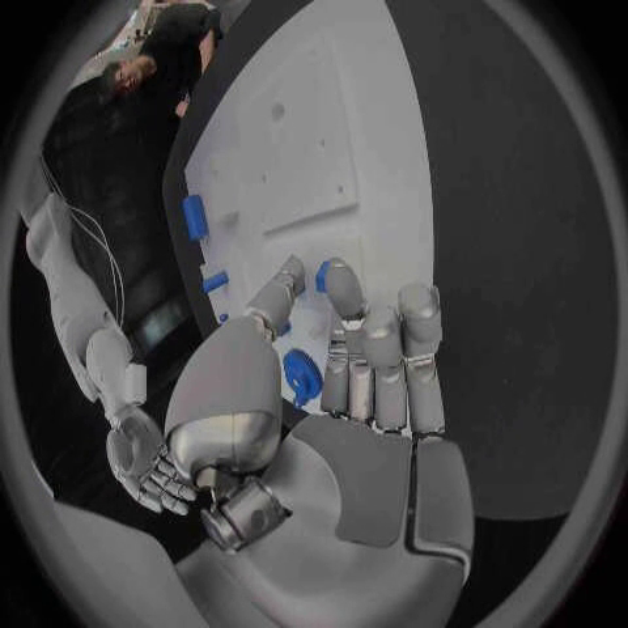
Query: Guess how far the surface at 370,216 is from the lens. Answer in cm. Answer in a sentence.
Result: The range from the camera to the surface at 370,216 is 11.1 cm.
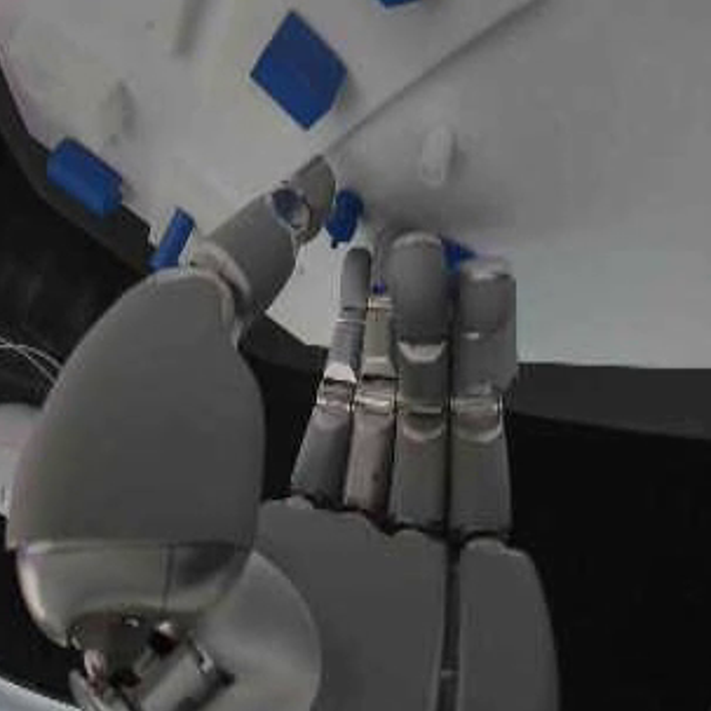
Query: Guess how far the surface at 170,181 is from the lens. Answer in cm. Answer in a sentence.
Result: The range from the camera to the surface at 170,181 is 16.4 cm.
